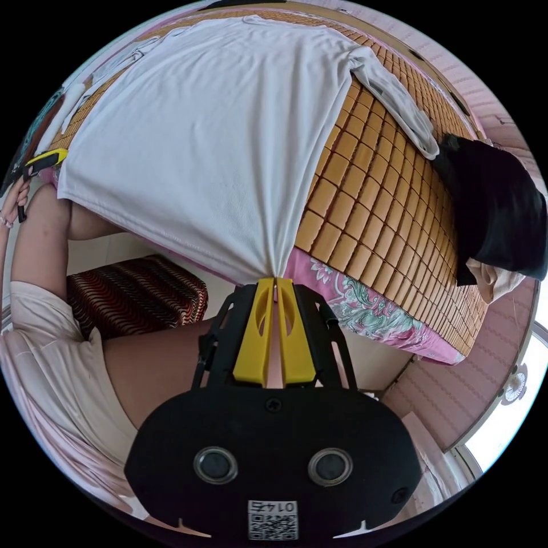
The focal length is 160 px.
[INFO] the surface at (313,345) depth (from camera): 7 cm
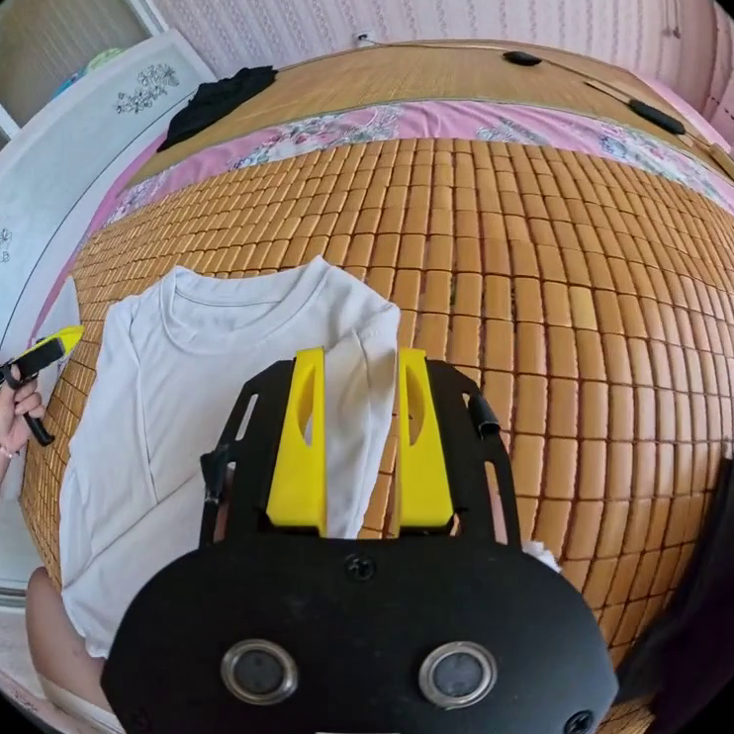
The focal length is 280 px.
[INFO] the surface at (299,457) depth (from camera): 7 cm
